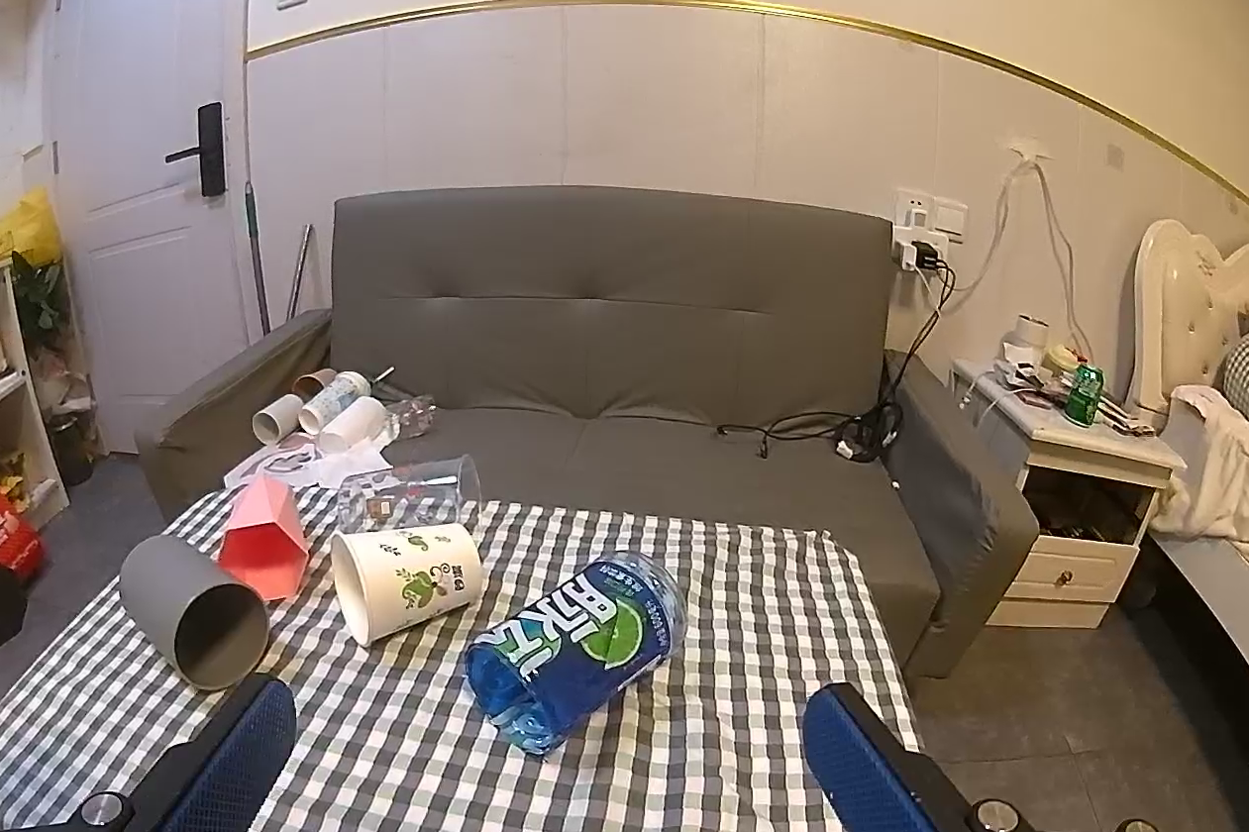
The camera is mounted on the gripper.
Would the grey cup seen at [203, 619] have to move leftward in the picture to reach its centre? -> no
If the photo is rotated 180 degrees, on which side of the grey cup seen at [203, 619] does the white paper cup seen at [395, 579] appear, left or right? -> left
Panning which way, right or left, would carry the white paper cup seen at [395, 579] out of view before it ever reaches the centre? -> right
